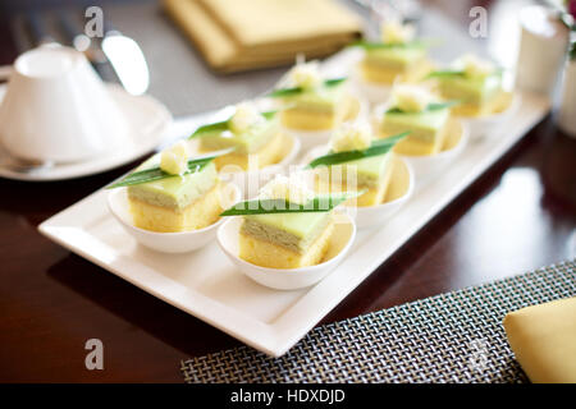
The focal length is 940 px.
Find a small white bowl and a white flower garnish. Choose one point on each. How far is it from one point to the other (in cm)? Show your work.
Small white bowl: at (288, 274), depth ≈ 49.4 cm
White flower garnish: at (287, 191), depth ≈ 50.2 cm
Offset across the image ≈ 4.4 cm
Depth offset = 50.2 - 49.4 = 0.8 cm
Straight-line distance = √(offset across the image² + depth offset²) = √(4.4² + 0.8²) = 4.5 cm
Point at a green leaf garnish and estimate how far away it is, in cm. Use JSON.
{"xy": [289, 206], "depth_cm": 50.1}
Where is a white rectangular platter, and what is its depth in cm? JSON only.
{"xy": [246, 297], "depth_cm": 50.7}
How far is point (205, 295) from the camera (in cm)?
50.5
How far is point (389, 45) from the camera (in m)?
0.697
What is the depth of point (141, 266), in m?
0.520
